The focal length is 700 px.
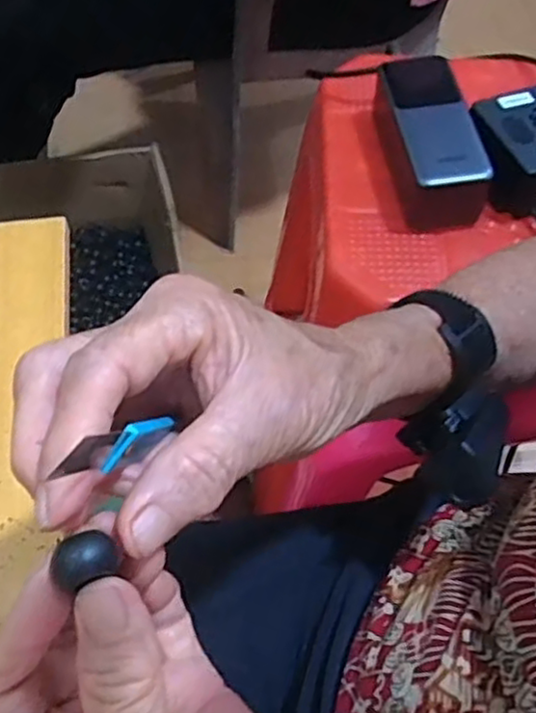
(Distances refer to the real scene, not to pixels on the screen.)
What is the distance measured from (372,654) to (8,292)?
0.976 feet

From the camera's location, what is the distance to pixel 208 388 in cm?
22.7

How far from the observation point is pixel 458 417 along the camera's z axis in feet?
1.102

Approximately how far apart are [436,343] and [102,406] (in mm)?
167

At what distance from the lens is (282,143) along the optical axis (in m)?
1.230

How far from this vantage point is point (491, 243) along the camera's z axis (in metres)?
0.508

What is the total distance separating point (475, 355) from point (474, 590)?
11.1 cm

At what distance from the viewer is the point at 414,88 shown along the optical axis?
50.3cm

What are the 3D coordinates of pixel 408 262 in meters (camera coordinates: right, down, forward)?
(0.099, -0.067, 0.494)

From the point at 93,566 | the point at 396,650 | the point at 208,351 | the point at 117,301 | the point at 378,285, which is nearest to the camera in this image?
the point at 93,566

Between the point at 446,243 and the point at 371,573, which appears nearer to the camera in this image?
the point at 371,573

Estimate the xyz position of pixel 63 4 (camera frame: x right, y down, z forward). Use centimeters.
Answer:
(-22.1, -38.0, 74.6)

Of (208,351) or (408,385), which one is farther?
(408,385)

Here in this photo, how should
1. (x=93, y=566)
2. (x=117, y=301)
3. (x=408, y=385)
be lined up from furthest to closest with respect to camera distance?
(x=117, y=301)
(x=408, y=385)
(x=93, y=566)

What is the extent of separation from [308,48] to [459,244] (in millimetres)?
453

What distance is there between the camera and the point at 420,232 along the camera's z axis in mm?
506

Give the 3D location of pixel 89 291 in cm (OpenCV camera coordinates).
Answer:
(-23.8, -8.7, 92.3)

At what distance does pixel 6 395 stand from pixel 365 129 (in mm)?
349

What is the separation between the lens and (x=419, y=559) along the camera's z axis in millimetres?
382

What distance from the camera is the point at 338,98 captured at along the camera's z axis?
577 mm

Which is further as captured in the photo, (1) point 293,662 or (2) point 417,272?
(2) point 417,272

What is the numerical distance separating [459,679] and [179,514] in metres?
0.175

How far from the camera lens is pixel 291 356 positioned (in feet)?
0.764
